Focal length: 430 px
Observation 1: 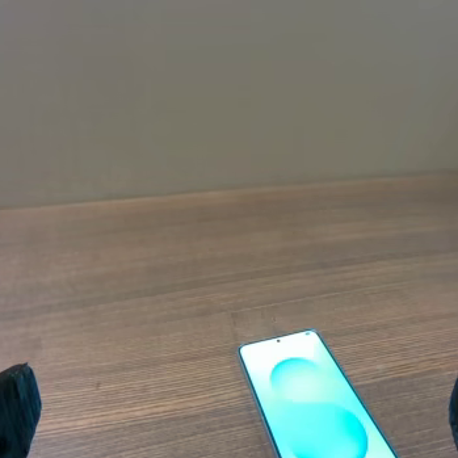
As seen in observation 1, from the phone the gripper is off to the left.
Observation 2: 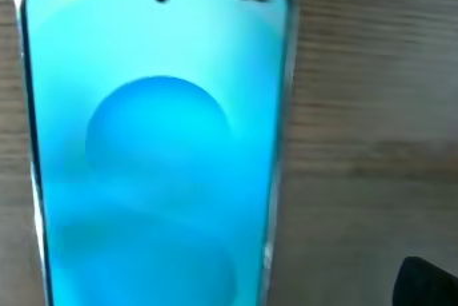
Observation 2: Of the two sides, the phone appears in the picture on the left.
